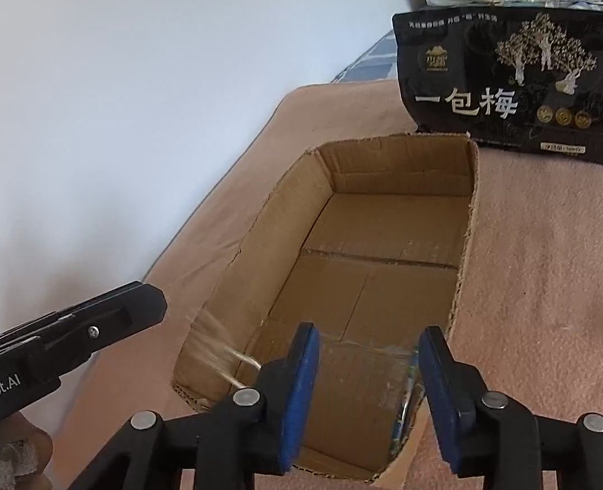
1. Is the camera closer to the surface at 413,218 than to the surface at 520,441? (Y/N)
N
2. Which is closer: the surface at 149,90, the surface at 114,320? Reply in plain English.
Looking at the surface at 149,90 and the surface at 114,320, what sits nearer the lens is the surface at 114,320.
3. what's the real distance the surface at 141,216 to the surface at 339,443
[centimeters] Reply in plain English.
The estimated distance from the surface at 339,443 to the surface at 141,216 is 39.3 centimetres.
4. which one closer to camera, the surface at 339,443 or the surface at 141,216? Reply in plain English.
Of the two, the surface at 339,443 and the surface at 141,216, the one nearest the camera is the surface at 339,443.
5. What distance separates the surface at 527,153 from the camera (centimeters)? Reply in plain English.
Seen from the camera, the surface at 527,153 lies at a depth of 28.7 centimetres.
